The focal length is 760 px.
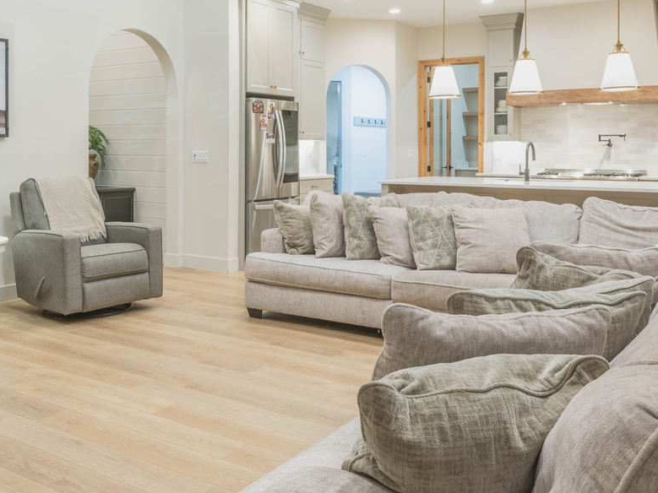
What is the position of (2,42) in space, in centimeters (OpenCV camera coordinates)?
(-249, -155, 539)

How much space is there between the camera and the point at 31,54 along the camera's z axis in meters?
5.64

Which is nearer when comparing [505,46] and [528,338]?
[528,338]

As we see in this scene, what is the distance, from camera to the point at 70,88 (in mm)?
5987

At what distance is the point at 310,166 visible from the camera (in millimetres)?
8093

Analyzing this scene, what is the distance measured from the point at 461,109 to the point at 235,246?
4.64m

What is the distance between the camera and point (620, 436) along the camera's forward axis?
1040 millimetres

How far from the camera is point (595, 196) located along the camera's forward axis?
19.0 feet

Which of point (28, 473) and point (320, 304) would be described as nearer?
point (28, 473)

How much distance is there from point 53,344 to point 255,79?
11.6 feet

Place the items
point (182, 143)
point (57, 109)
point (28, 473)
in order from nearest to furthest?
point (28, 473)
point (57, 109)
point (182, 143)

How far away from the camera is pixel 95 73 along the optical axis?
798cm

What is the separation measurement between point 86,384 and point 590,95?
6.65 meters

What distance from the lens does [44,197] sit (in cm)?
544

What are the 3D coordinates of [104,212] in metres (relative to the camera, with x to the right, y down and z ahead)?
(-2.05, -0.33, 6.71)

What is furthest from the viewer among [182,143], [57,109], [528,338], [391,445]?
[182,143]

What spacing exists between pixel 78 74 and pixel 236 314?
97.7 inches

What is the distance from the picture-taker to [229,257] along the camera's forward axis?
7028 mm

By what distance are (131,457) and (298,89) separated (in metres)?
5.55

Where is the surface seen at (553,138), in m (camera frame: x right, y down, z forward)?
(2.71, -1.36, 9.36)

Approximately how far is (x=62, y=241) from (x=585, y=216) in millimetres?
3334

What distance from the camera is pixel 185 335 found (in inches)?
187

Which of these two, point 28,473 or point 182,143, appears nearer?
point 28,473
